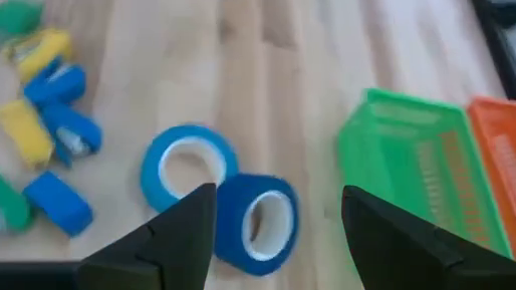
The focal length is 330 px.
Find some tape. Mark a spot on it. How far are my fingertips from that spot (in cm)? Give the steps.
Where the fingertips would meet: at (281, 198), depth ~ 10.9 cm
Tape: at (256, 251), depth ~ 20.9 cm
Ahead = object depth - fingertip depth = 20.9 - 10.9 = 10.0 cm
Right of the fingertips ~ -0.6 cm
Down from the fingertips ~ 5.1 cm
Total distance = sqrt(ahead**2 + right**2 + down**2) = sqrt(10.0**2 + (-0.6)**2 + 5.1**2) = 11.2 cm
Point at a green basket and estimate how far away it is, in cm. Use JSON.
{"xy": [408, 152], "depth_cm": 32.2}
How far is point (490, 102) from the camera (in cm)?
31.4
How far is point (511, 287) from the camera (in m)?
0.05
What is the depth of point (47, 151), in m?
0.19
